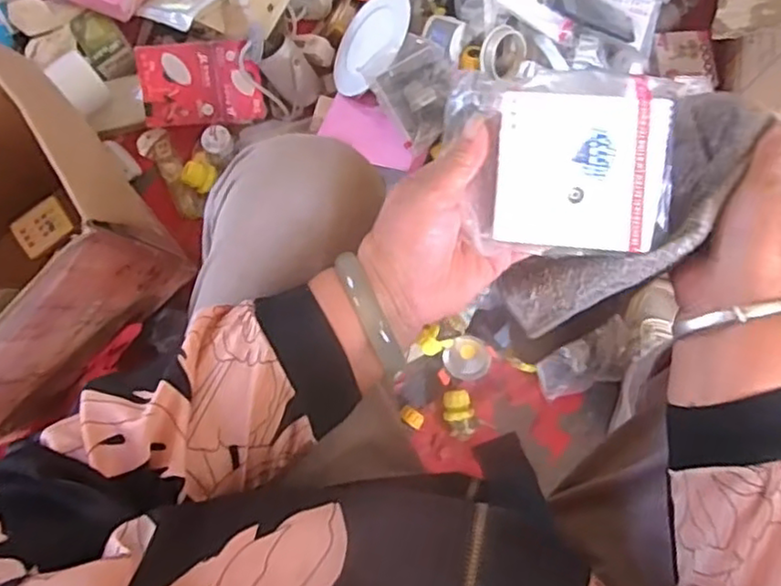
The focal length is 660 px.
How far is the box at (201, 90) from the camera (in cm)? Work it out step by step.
Endpoints: (139, 85), (261, 83)
Actual size ≈ 15.9 cm
Size in pixels = sqrt((261 - 139)^2 + (85 - 83)^2) = 122 px
Depth = focal length * actual size / size in pixels = 660 * 15.9 / 122 = 86.0 cm
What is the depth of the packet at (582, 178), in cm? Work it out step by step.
Endpoints: (495, 168), (666, 168)
Actual size ≈ 9.7 cm
Size in pixels = 666 - 495 = 171 px
Depth = focal length * actual size / size in pixels = 660 * 9.7 / 171 = 37.4 cm
